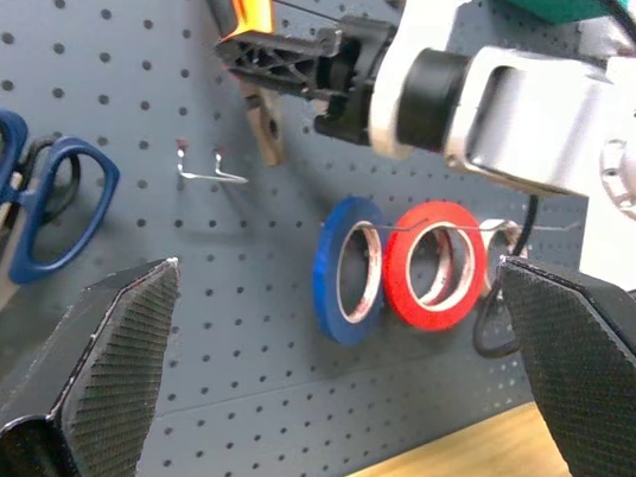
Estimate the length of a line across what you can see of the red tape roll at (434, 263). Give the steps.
Real size ~ 12.3 cm
Edges: (434, 202), (434, 330)
Apparent size = 330 - 202 = 128 px
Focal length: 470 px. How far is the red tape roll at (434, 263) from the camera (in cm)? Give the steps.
Depth = focal length * real size / apparent size = 470 * 12.3 / 128 = 45.2 cm
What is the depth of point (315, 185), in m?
0.371
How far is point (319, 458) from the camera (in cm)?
42.0
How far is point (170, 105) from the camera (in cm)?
29.8
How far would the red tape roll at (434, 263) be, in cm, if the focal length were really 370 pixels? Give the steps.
Depth = focal length * real size / apparent size = 370 * 12.3 / 128 = 35.6 cm
